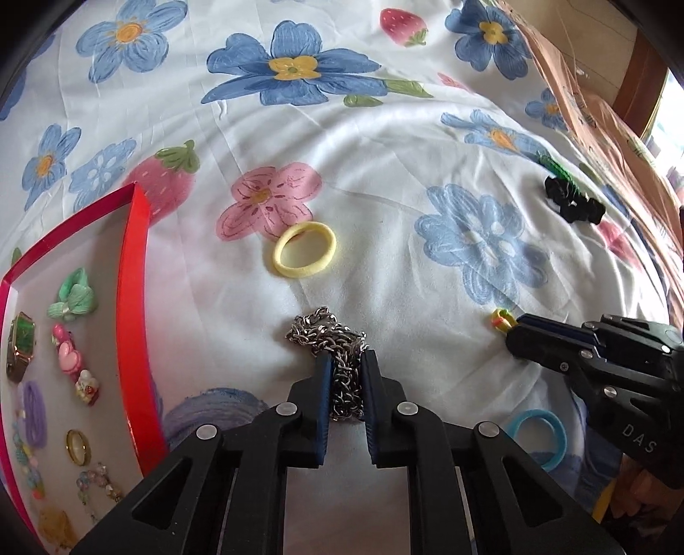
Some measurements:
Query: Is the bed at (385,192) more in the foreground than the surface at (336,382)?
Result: No
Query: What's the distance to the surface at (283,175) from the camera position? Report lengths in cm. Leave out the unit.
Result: 18
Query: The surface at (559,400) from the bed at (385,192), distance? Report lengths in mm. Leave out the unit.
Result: 182
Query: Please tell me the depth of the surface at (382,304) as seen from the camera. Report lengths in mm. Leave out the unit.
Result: 138
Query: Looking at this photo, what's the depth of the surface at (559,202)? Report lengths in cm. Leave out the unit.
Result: 19
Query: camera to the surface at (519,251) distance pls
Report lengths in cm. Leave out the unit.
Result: 16
